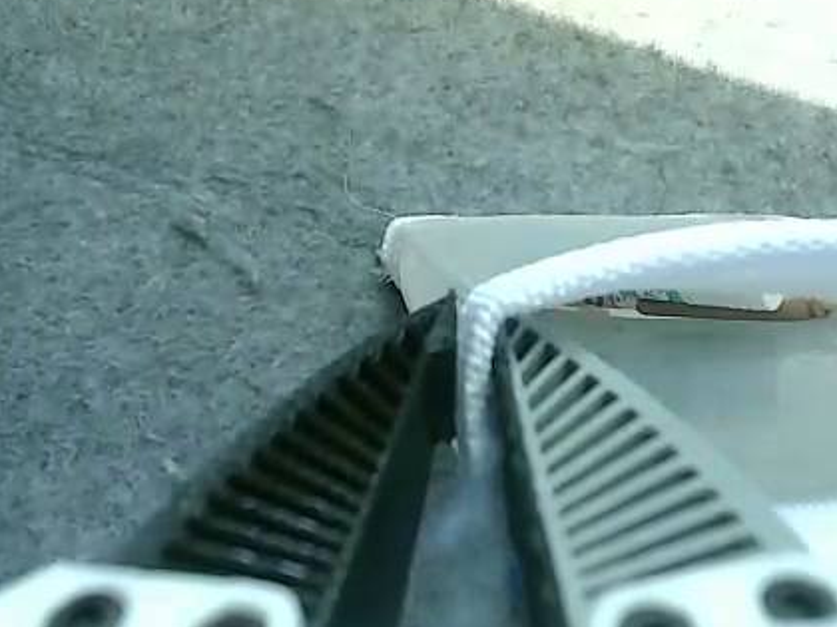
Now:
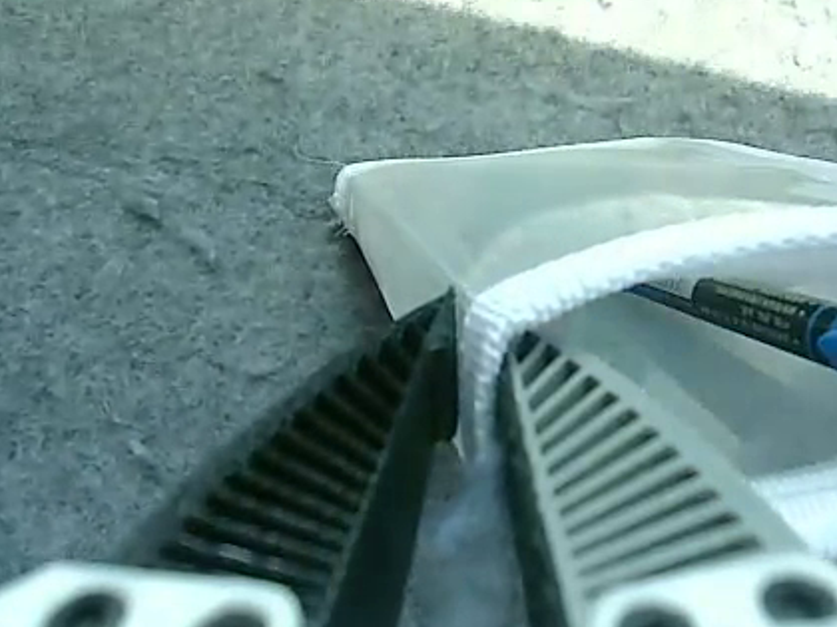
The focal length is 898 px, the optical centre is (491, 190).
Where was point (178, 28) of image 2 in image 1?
[235, 51]
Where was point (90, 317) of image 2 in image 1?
[130, 331]
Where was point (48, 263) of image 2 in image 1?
[93, 275]
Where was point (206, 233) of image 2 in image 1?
[250, 255]
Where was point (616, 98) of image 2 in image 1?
[662, 145]
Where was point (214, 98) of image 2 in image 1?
[266, 122]
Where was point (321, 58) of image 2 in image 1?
[374, 89]
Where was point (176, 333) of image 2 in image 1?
[214, 353]
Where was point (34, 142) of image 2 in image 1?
[88, 154]
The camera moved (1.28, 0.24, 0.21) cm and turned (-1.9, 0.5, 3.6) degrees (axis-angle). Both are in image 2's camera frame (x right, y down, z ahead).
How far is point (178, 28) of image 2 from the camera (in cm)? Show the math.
In image 1: (235, 51)
Lens distortion: small
Corrected for the turn = (235, 51) rotated by (1.9, -0.5, -3.6) degrees = (216, 37)
Shift in x = 216 − 178 = 38 px
Pixels from centre = 216 − 491 = -275 px
Depth = (focal length × move right − pixels from centre × move ahead) / shift = (898 × 1.28 − (-275) × 0.21) / 38 = (1149.44 − (-57.75)) / 38 = 1207.19 / 38 = 31.8 cm
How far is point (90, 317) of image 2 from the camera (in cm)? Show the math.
In image 1: (130, 331)
Lens distortion: small
Corrected for the turn = (130, 331) rotated by (1.9, -0.5, -3.6) degrees = (131, 324)
Shift in x = 131 − 90 = 41 px
Pixels from centre = 131 − 491 = -360 px
Depth = (focal length × move right − pixels from centre × move ahead) / shift = (898 × 1.28 − (-360) × 0.21) / 41 = (1149.44 − (-75.6)) / 41 = 1225.04 / 41 = 29.9 cm
